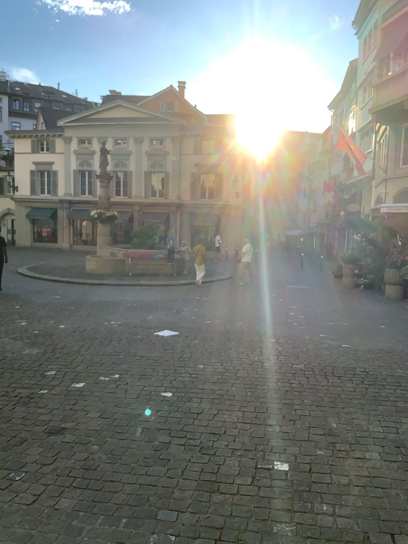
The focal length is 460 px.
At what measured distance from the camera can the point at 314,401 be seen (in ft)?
12.4

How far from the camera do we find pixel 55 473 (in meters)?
2.61

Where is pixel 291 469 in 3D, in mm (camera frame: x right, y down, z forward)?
(516, 1194, 2672)

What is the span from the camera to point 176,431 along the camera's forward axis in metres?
3.17

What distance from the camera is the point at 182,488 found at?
246cm

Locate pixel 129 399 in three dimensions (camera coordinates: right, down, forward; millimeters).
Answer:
(-609, 1105, 3770)

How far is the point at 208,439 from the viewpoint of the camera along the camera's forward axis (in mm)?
3043

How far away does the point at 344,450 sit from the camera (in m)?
2.93

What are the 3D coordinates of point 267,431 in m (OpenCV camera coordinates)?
(0.45, 1.16, 3.19)

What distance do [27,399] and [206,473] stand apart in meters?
1.87

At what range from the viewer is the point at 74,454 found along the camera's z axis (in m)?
2.83

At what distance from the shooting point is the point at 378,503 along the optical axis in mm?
2354

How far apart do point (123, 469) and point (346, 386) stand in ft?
7.55

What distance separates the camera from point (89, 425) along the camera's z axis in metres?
3.27
